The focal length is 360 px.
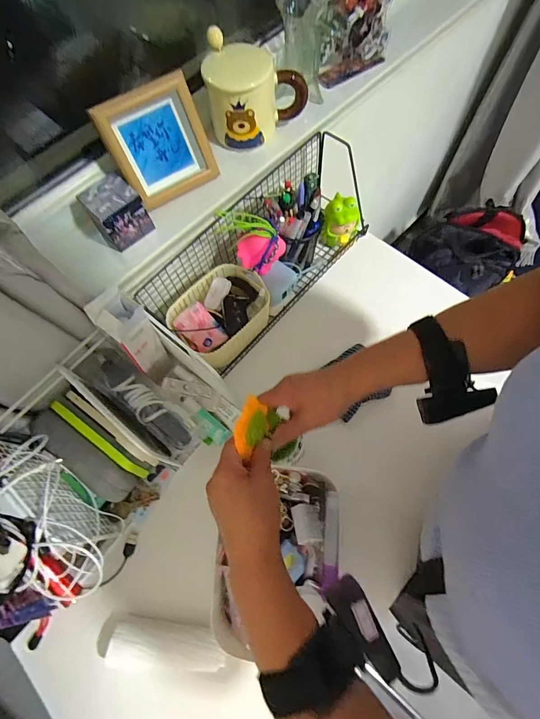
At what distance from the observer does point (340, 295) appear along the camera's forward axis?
648 millimetres

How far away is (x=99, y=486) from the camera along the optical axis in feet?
1.389

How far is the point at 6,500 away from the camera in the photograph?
0.377 metres

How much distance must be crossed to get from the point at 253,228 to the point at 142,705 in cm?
65.2

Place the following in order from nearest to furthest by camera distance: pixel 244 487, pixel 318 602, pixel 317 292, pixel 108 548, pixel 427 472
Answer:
pixel 244 487 < pixel 318 602 < pixel 108 548 < pixel 427 472 < pixel 317 292

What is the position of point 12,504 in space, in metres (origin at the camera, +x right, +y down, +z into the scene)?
(-0.267, 0.151, 0.376)

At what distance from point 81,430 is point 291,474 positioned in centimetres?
27.4

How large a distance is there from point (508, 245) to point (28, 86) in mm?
1190

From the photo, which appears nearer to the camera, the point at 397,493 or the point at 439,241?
the point at 397,493

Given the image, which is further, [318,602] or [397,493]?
[397,493]

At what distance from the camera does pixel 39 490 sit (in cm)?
41.2

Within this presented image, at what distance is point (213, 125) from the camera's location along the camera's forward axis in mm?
504

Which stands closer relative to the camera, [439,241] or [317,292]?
[317,292]

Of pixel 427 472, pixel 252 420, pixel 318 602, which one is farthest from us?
pixel 427 472

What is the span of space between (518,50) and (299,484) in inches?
47.78

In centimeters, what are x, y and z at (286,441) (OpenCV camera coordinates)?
(1.7, 8.9, 39.3)

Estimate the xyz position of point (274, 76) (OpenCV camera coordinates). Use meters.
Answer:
(0.006, -0.366, 0.468)

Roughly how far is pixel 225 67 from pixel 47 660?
785 mm

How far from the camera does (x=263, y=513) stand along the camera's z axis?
312mm

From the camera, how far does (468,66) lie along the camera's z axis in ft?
3.132

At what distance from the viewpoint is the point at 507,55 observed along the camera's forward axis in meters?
0.942

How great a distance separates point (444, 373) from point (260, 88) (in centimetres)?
41.2

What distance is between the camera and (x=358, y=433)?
57.6 cm
